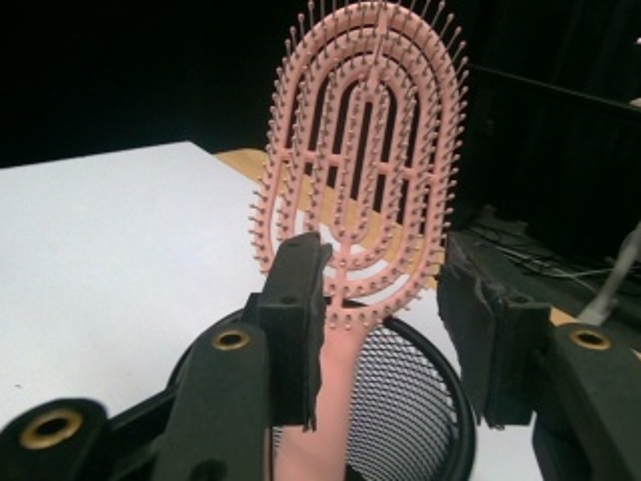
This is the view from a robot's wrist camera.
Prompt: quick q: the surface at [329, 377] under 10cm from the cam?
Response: nope

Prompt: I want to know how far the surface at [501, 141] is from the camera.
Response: It's 190.7cm away.

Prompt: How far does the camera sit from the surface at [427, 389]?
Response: About 14.8cm from the camera.

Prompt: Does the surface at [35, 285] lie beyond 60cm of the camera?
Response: nope

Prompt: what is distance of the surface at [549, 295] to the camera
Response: About 162.3cm from the camera.

